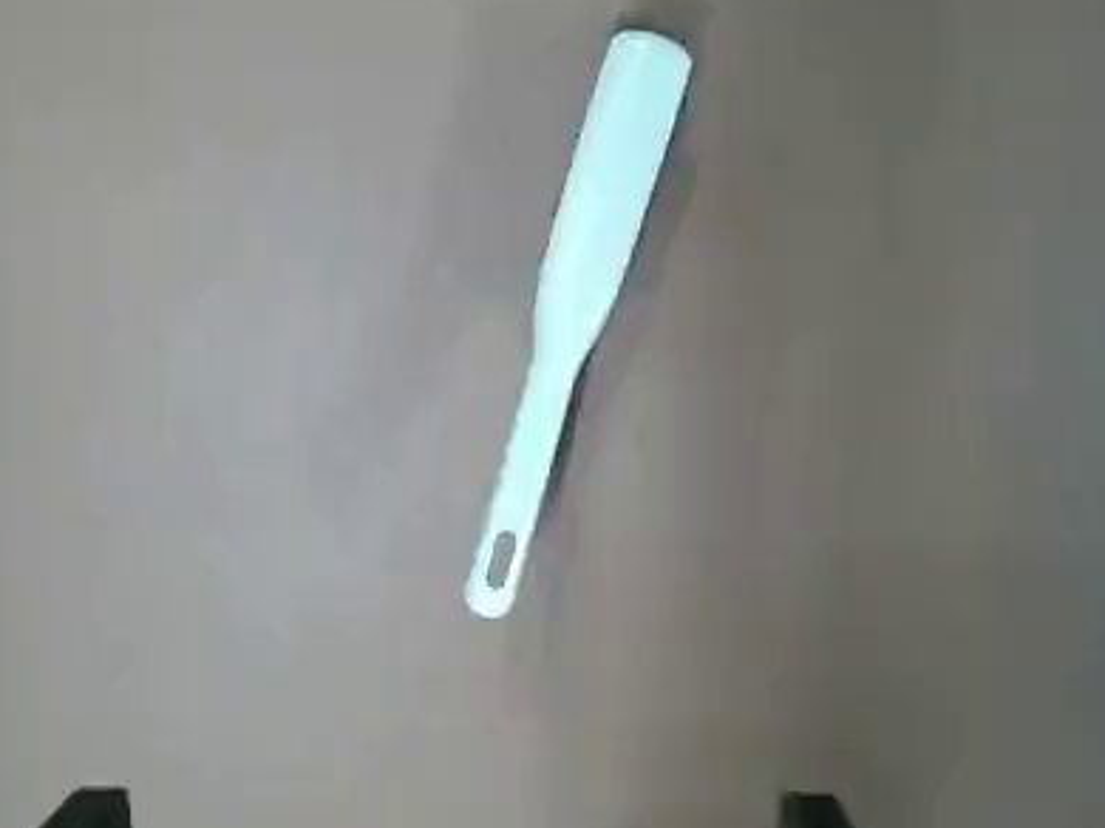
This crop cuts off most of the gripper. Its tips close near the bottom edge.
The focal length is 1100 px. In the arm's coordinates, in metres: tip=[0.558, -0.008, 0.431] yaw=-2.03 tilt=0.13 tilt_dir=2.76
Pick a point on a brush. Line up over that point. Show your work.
Brush: pixel (587, 242)
Where the gripper would land: (509, 346)
Error right in the image ≈ 0.038 m
Error up in the image ≈ 0.057 m
Image right, in the arm's axes = (cos(yaw), sin(yaw)) = (cos(-2.03), sin(-2.03)) = (-0.443, -0.896)
Image up, in the arm's axes = (-sin(yaw), cos(yaw)) = (0.896, -0.443)
Move = error right · image right + error up · image up = 0.038 · (-0.443, -0.896) + 0.057 · (0.896, -0.443) = (0.034, -0.059) m
Target = tip + move = (0.558, -0.008) + (0.034, -0.059) = (0.592, -0.067) m
Distance to move = √(0.034² + (-0.059)²) = 0.068 m
Lined up to begin with (within 0.02 m)? 0.068 ≥ 0.02, so no
